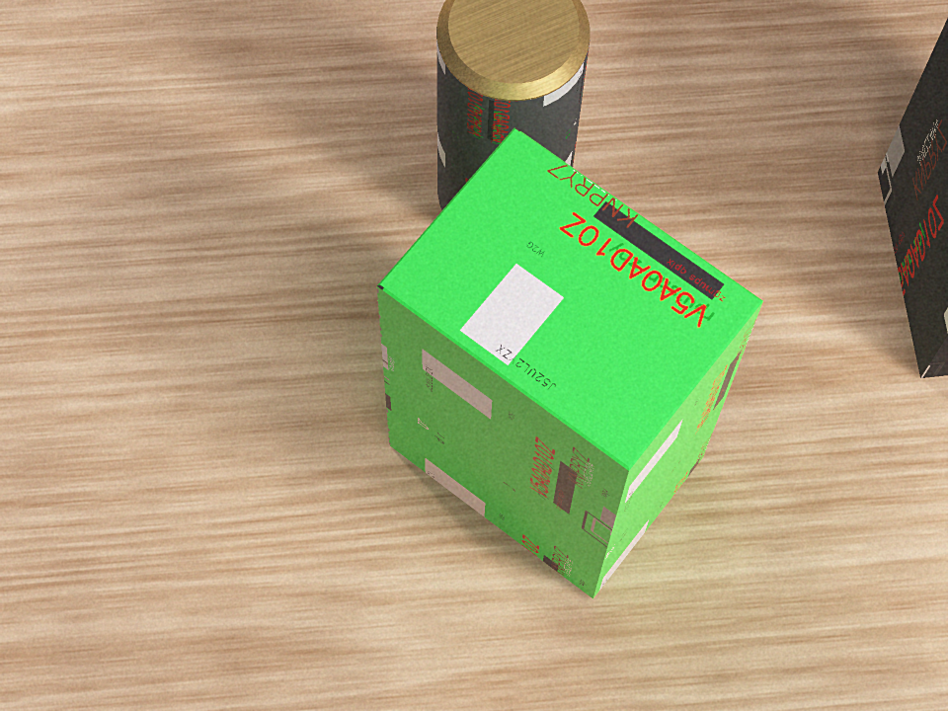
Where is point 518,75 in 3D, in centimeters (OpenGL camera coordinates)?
(1.5, 9.5, -68.8)

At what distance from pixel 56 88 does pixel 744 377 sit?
0.305 m

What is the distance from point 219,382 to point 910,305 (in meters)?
0.273

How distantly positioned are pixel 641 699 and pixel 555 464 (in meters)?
0.134

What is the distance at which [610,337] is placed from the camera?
627 millimetres

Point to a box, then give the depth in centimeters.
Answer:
(557, 358), 62.4 centimeters

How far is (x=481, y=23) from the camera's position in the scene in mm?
695

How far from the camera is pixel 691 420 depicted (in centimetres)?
67.0

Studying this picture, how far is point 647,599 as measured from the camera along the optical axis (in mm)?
761

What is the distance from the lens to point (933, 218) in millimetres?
753

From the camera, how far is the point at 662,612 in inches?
29.90

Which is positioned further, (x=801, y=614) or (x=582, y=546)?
(x=801, y=614)

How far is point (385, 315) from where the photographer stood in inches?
25.65

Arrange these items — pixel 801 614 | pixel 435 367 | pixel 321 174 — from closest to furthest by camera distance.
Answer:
pixel 435 367 → pixel 801 614 → pixel 321 174

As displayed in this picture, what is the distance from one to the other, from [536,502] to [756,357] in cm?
13.6

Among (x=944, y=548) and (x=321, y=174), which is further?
(x=321, y=174)

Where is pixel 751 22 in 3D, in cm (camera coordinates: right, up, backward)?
(11.7, 14.0, -85.1)

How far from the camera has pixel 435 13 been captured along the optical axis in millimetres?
850
